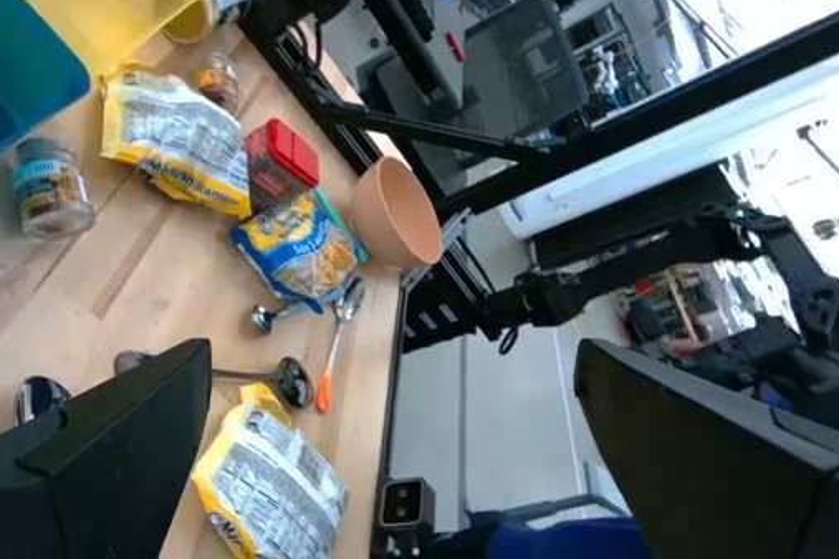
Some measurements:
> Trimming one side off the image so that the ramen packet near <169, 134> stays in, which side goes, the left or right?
Right.
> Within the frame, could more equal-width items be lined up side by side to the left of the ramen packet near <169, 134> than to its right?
No.
